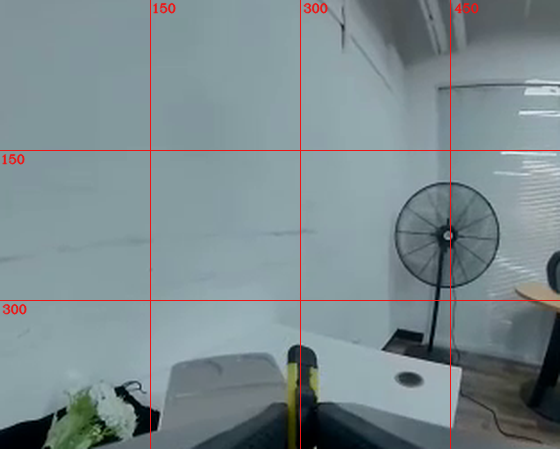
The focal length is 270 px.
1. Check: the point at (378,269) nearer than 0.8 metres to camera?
no
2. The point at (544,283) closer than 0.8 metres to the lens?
no
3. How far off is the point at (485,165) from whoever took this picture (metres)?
2.07
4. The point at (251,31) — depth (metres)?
0.85
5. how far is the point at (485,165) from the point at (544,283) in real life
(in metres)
1.20
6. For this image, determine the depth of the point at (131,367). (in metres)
0.54
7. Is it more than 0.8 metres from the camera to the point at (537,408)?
yes
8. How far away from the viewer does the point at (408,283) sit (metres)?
2.37
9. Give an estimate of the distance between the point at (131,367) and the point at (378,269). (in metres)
1.65
